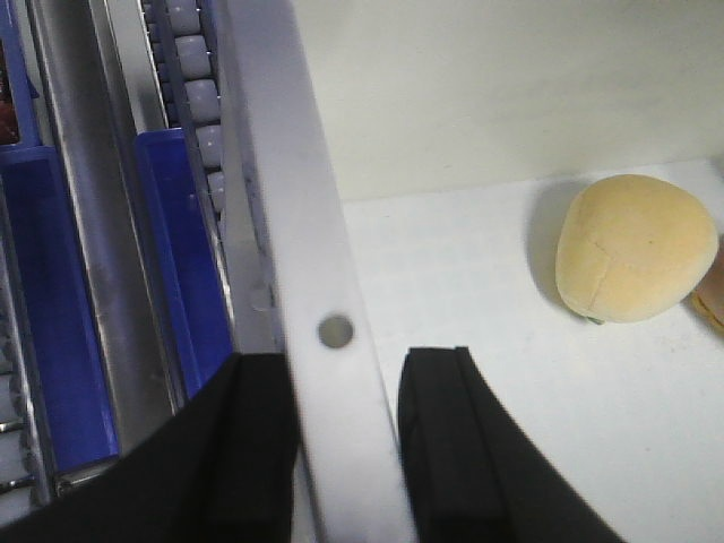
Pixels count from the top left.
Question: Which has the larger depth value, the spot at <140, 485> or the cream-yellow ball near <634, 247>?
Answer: The cream-yellow ball near <634, 247>

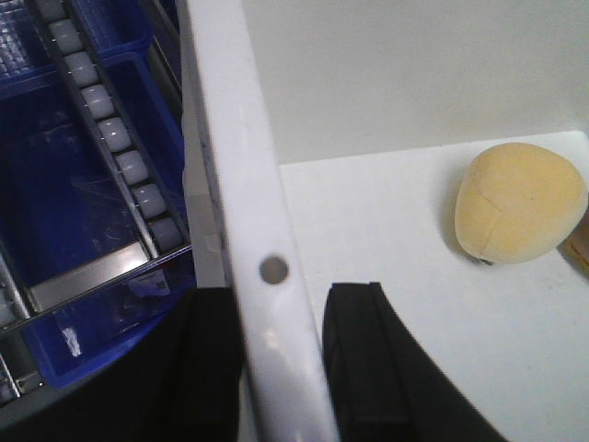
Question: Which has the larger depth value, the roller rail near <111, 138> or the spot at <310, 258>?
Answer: The roller rail near <111, 138>

